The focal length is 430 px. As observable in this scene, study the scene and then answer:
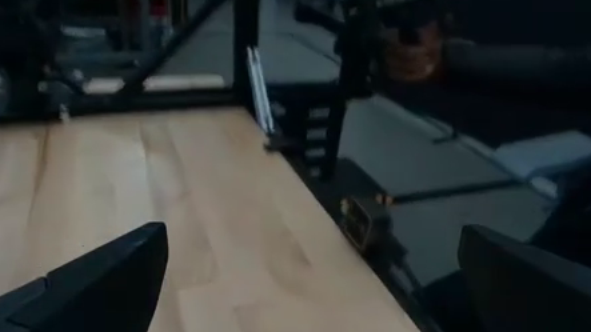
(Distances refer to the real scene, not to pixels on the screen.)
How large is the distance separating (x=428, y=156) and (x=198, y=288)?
2414 millimetres

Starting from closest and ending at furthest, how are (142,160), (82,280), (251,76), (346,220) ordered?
(82,280)
(346,220)
(142,160)
(251,76)

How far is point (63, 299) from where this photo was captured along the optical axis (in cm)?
6.4

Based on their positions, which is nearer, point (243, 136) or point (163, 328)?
point (163, 328)

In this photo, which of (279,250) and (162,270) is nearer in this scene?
(162,270)

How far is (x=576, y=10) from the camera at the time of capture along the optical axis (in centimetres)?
206.9

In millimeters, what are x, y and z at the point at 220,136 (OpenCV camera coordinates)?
(-122, -48, 702)

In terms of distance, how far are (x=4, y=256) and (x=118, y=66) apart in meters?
3.050

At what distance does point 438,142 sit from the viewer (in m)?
2.832

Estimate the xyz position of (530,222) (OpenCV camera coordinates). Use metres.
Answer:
(1.111, 0.266, 2.076)

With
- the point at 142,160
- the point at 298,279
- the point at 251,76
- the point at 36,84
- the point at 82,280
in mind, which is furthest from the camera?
the point at 251,76

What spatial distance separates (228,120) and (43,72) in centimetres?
30.8

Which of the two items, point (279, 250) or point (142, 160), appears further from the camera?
point (142, 160)

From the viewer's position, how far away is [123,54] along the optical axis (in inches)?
126.27

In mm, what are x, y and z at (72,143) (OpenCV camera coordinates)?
(-334, -34, 634)

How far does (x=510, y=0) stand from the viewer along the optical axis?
2.388 m

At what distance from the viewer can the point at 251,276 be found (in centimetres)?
42.5

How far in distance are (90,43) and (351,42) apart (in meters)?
2.965

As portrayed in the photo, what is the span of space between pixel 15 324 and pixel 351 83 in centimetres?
86.9

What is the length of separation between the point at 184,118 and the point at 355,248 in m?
0.420

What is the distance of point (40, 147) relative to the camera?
61.6 cm

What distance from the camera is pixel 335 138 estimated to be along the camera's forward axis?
92.0 cm

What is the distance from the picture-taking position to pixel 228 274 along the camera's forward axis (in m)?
0.426
